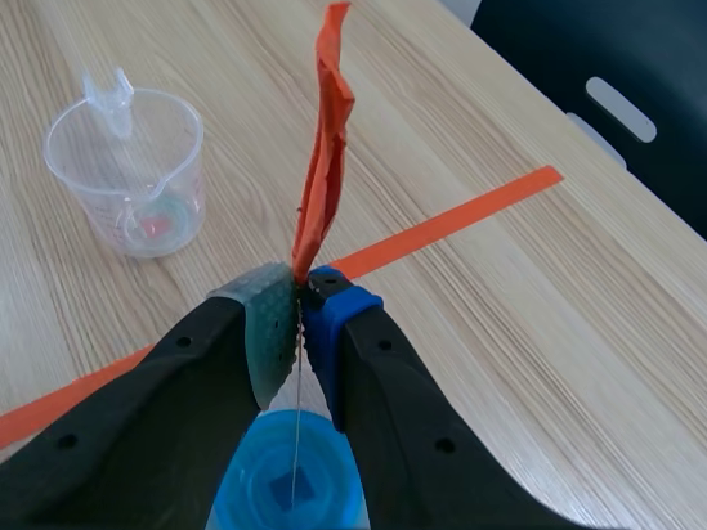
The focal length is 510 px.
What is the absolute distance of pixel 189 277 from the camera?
356 mm

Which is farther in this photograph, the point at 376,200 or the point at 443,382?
the point at 376,200

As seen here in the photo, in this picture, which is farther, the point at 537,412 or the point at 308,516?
the point at 537,412

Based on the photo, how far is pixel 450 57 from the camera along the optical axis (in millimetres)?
518

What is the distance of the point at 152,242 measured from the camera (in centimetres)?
33.7

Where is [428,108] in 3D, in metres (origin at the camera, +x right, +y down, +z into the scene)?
(0.069, -0.146, 0.473)

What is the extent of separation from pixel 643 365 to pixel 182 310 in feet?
1.070

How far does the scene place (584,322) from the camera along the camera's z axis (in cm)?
37.0

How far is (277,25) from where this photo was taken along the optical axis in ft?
1.696

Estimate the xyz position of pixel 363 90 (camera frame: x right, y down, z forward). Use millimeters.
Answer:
(10, -165, 478)

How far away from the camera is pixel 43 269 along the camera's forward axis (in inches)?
13.68

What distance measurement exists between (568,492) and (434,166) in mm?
267

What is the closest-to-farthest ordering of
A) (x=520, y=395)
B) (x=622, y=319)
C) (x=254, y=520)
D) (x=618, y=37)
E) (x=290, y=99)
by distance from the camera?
(x=254, y=520)
(x=520, y=395)
(x=622, y=319)
(x=290, y=99)
(x=618, y=37)

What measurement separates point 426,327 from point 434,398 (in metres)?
0.283

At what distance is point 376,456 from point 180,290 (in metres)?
0.299

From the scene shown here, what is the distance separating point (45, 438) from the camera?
64mm

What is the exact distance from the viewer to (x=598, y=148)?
46.9 cm

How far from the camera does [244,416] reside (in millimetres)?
104

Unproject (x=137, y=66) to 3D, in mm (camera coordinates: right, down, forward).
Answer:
(-201, -185, 465)

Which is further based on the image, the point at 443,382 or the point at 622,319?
the point at 622,319

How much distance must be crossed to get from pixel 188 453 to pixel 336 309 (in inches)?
1.51

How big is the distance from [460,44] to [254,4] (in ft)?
0.725

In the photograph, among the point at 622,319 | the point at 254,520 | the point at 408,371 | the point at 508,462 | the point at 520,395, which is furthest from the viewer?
the point at 622,319
